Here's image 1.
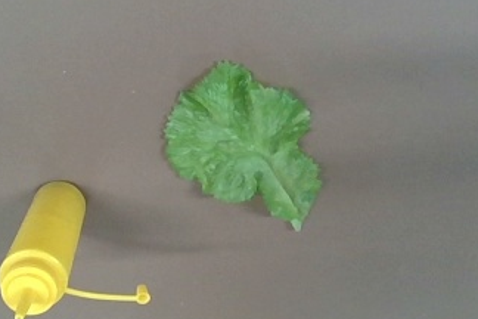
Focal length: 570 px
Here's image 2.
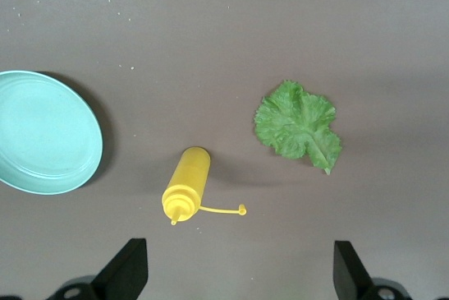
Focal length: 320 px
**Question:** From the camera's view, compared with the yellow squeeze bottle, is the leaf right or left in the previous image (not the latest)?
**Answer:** Right.

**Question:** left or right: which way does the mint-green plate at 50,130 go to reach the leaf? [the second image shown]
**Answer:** Right.

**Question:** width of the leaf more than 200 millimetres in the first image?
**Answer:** Nope.

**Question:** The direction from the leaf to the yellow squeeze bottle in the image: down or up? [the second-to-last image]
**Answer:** Down.

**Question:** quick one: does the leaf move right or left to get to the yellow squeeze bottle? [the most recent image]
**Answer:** Left.

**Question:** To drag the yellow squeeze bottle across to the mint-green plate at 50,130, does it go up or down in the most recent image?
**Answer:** Up.

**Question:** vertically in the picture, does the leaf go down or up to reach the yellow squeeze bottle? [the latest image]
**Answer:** Down.

